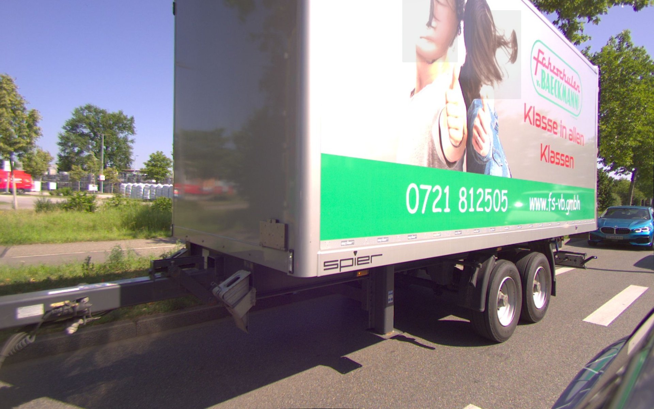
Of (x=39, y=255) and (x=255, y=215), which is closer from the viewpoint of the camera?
(x=255, y=215)

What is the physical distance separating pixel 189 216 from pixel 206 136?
908mm

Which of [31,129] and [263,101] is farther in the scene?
[31,129]

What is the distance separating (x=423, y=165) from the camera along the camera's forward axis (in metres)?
2.56

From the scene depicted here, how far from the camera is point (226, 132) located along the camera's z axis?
282cm

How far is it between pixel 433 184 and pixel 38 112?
19.9 m

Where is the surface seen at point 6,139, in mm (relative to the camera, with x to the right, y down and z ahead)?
(-14688, -2730, 15734)

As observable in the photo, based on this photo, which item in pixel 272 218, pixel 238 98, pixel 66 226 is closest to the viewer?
pixel 272 218

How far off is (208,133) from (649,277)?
869 cm

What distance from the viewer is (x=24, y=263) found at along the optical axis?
20.4ft

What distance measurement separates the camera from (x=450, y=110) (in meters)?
2.77

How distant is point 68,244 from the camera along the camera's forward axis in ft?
30.2

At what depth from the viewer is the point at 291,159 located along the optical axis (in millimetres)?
2070

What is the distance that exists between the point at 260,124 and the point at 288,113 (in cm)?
33

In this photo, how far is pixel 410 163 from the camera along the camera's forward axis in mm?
2423

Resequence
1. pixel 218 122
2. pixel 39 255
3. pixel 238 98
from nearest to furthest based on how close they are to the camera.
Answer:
1. pixel 238 98
2. pixel 218 122
3. pixel 39 255

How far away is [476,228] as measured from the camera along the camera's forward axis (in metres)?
2.98

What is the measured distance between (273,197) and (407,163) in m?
0.98

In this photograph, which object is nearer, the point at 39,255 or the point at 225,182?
the point at 225,182

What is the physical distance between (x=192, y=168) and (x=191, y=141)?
0.28 meters

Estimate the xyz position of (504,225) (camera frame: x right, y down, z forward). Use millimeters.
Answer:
(1850, 240, 3446)

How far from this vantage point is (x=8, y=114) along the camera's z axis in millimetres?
15253

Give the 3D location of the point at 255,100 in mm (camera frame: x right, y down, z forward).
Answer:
(-478, -685, 2405)
